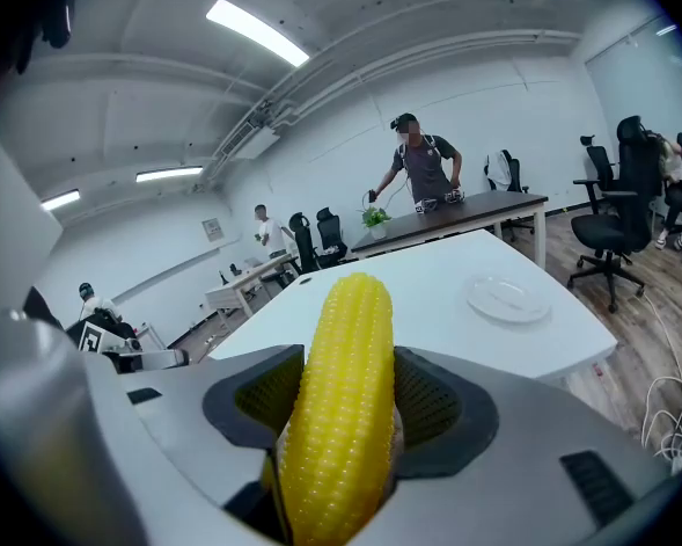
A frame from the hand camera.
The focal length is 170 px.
Quick one: depth of the point at (366, 408)? Use mm. Leave out the unit. -> 74
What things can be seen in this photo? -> There is a yellow corn cob held in a gripper, a plate, tables, a potted plant, office chairs, ceiling lights, cables and several people.
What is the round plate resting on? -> The white table.
how much further back is the point at (239, 115) compared to the corn cob located at (341, 365)
Use mm. Leave out the unit. -> 2285
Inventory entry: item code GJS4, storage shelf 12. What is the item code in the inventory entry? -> The item code is GJS4.
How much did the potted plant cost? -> I can't tell what the plant cost from a photo.
